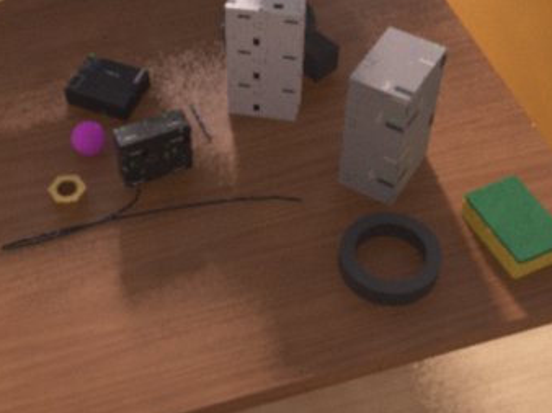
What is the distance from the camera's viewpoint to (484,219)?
108.7cm

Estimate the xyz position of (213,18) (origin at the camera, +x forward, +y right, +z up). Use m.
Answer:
(1.334, -0.085, 0.253)

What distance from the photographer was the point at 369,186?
113.1 centimetres

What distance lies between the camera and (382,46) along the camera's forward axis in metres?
1.056

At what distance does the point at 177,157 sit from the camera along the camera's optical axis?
1.142m

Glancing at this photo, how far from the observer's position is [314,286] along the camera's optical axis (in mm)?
1066

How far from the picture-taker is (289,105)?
119.6 centimetres

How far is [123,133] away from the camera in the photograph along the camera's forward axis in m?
1.100

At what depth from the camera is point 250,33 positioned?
111.8cm

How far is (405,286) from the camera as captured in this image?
1.040m

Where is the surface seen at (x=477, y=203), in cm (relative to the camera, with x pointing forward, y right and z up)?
(110.0, 21.7, 0.4)

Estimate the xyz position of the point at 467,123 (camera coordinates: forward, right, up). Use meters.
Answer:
(1.219, 0.229, 0.100)
